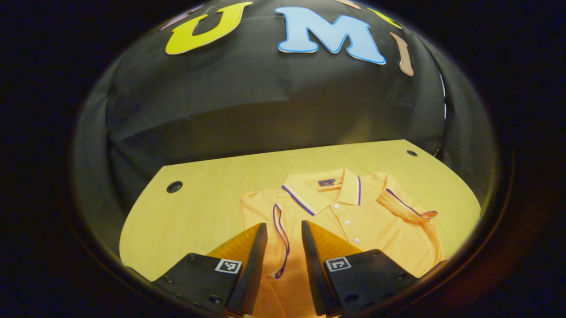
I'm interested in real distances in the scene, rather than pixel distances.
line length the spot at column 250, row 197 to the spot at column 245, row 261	20.9 cm
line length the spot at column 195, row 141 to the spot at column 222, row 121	12.8 cm
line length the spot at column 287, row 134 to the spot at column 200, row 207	34.5 cm
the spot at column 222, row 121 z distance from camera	38.8 cm
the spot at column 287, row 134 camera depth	44.3 cm
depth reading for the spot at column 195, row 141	40.9 cm
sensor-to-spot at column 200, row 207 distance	25.7 cm
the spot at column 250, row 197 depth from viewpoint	27.5 cm
